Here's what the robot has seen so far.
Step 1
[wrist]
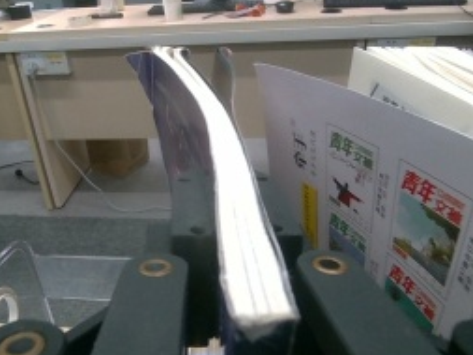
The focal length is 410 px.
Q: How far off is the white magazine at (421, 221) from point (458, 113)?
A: I get 33 mm.
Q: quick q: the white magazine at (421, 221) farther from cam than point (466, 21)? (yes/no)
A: no
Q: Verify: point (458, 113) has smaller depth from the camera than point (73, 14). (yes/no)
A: yes
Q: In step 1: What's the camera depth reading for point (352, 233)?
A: It's about 158 mm away.
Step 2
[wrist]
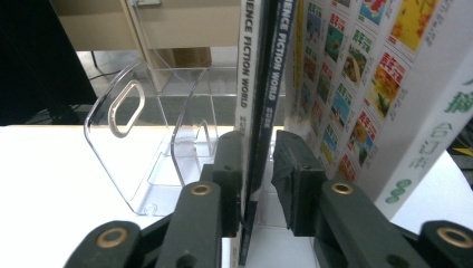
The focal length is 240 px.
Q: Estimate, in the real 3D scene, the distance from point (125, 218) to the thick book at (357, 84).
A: It's about 293 mm.
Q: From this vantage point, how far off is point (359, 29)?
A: About 140 mm from the camera.
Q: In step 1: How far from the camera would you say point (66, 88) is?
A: It's 1394 mm away.
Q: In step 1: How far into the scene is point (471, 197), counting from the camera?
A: I'd estimate 104 mm.
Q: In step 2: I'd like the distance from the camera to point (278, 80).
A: 85 mm, roughly.
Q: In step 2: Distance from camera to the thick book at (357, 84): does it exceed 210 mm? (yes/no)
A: no
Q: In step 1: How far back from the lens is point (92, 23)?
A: Somewhere near 1362 mm.
